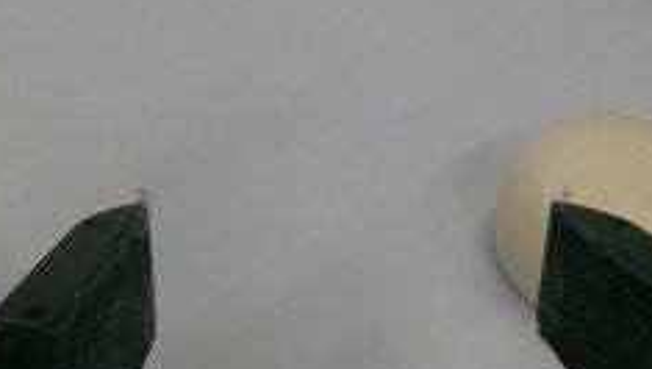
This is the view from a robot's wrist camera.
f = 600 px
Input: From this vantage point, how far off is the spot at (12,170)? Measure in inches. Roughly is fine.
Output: approx. 8 inches
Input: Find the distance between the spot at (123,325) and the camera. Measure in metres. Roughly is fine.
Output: approx. 0.08 metres
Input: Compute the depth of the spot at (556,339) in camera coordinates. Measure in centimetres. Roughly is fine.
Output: approx. 10 centimetres
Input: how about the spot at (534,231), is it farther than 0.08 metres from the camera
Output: yep
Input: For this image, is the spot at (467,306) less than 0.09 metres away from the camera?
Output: nope
